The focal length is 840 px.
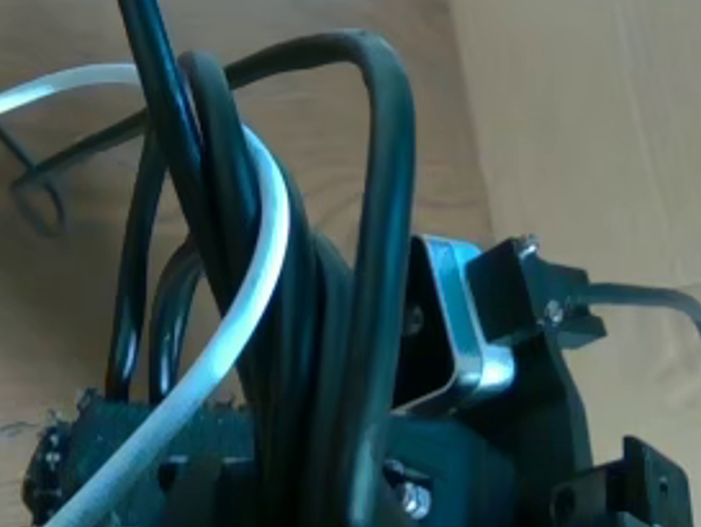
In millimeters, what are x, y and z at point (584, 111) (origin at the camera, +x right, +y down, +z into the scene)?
(231, -152, 839)

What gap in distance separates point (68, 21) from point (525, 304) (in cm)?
33.8

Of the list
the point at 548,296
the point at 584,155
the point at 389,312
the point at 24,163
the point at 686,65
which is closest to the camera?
the point at 389,312

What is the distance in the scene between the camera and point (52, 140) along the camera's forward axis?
0.42 meters

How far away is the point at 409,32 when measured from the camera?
81.3 centimetres

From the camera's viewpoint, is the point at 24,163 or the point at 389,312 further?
the point at 24,163

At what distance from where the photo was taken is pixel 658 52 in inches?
31.55

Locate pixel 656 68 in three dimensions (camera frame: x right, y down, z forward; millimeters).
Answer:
(289, -186, 803)

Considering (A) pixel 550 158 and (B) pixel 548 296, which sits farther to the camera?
(A) pixel 550 158

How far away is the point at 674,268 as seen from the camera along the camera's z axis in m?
0.80

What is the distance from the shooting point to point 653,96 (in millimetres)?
804

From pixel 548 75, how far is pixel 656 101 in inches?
4.36

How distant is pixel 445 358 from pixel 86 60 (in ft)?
1.08

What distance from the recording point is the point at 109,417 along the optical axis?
0.14 m

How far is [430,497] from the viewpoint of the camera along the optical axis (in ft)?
0.53

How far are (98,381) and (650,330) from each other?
1.839 ft

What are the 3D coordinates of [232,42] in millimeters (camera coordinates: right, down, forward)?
(-82, -154, 567)

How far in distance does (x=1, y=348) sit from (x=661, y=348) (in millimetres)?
619

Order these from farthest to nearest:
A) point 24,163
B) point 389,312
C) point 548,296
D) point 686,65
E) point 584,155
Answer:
1. point 584,155
2. point 686,65
3. point 24,163
4. point 548,296
5. point 389,312

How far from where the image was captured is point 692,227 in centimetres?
78.6

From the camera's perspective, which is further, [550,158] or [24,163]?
[550,158]

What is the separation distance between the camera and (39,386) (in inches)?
15.34

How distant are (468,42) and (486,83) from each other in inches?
2.07
